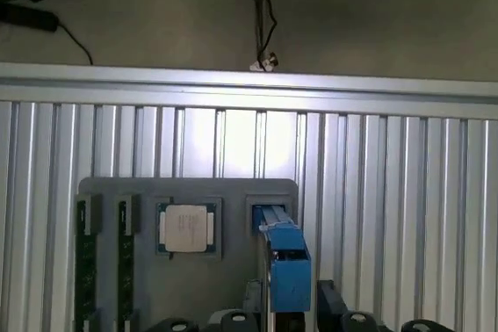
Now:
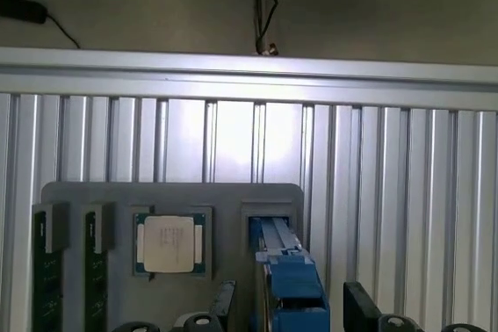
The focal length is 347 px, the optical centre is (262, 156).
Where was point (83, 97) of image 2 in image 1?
[114, 106]
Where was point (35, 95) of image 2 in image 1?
[73, 104]
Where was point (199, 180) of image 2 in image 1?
[210, 176]
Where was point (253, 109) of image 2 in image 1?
[255, 116]
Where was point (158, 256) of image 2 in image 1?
[177, 239]
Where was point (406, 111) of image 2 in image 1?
[384, 118]
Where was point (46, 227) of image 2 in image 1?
[86, 214]
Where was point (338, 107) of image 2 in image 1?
[327, 115]
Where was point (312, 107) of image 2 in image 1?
[305, 115]
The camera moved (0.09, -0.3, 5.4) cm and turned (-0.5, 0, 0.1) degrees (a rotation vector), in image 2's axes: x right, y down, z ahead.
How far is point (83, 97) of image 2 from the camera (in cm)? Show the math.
Match in image 1: (114, 106)
Lens distortion: small
Corrected for the turn = (114, 106) rotated by (0.5, 0, -0.1) degrees = (114, 103)
Shift in x = 114 - 83 = 31 px
Pixels from centre = 114 - 262 = -148 px
Depth = (focal length × move right - pixels from centre × move ahead) / shift = (347 × 0.09 - (-148) × 5.4) / 31 = (31.23 - (-799.2)) / 31 = 830.43 / 31 = 26.8 cm
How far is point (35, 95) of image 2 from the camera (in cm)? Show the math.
Match in image 1: (73, 104)
Lens distortion: small
Corrected for the turn = (73, 104) rotated by (0.5, 0, -0.1) degrees = (73, 101)
Shift in x = 73 - 35 = 38 px
Pixels from centre = 73 - 262 = -189 px
Depth = (focal length × move right - pixels from centre × move ahead) / shift = (347 × 0.09 - (-189) × 5.4) / 38 = (31.23 - (-1020.6)) / 38 = 1051.83 / 38 = 27.7 cm
